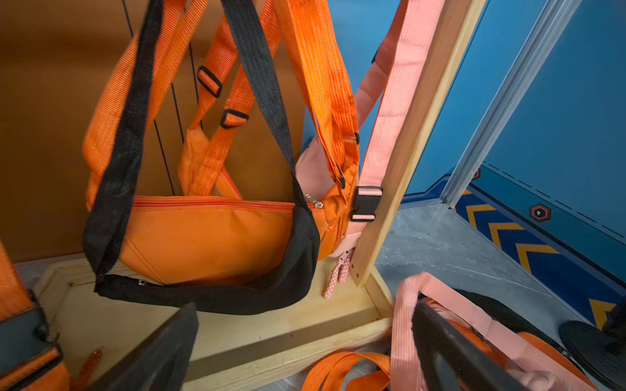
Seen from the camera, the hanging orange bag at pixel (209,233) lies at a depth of 30.9 cm.
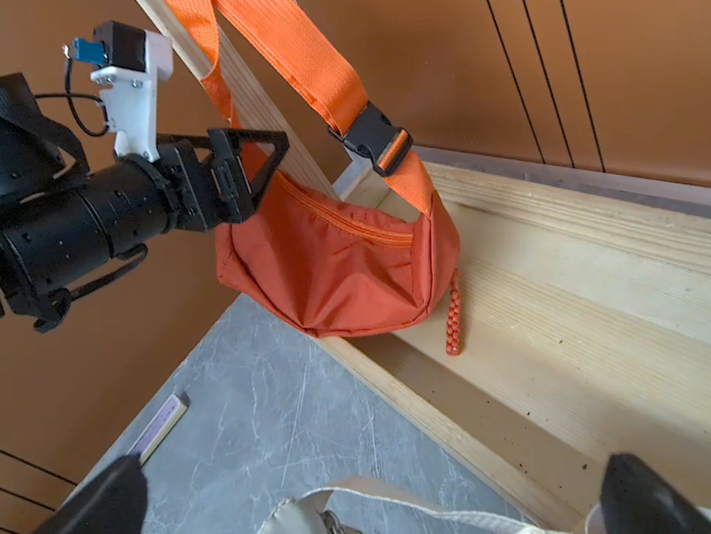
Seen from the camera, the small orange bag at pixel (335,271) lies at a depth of 46.1 cm.
